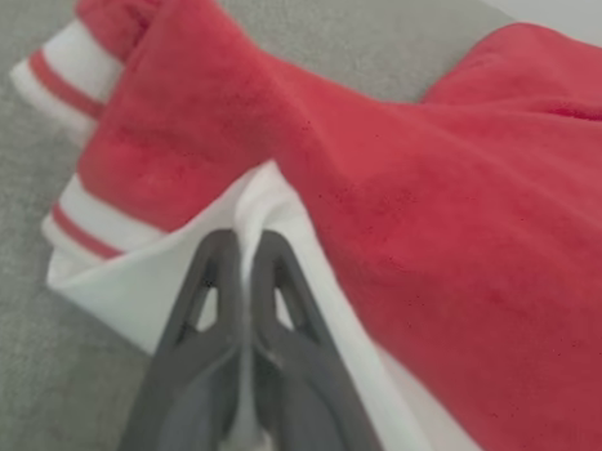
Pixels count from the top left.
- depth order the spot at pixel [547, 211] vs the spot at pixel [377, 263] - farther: The spot at pixel [547, 211]
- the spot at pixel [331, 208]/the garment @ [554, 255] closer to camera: The spot at pixel [331, 208]
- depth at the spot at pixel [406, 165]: 0.15 meters
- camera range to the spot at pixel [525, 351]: 0.16 meters
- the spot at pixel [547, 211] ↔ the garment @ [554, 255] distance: 0.01 meters
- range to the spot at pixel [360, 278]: 0.14 meters
